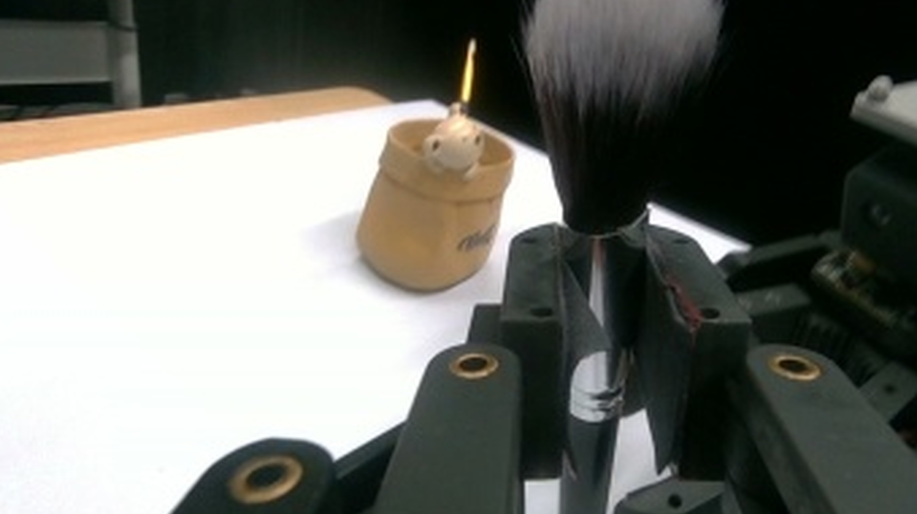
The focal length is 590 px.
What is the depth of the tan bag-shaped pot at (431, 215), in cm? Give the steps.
Real size ~ 7.2 cm
Edge pixels: (371, 187), (495, 225)
Size in pixels = sqrt((495 - 371)**2 + (225 - 187)**2) = 130 px
Depth = focal length * real size / size in pixels = 590 * 7.2 / 130 = 32.7 cm
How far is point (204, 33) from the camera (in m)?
1.588
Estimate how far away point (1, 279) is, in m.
0.258
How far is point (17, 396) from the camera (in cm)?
21.3
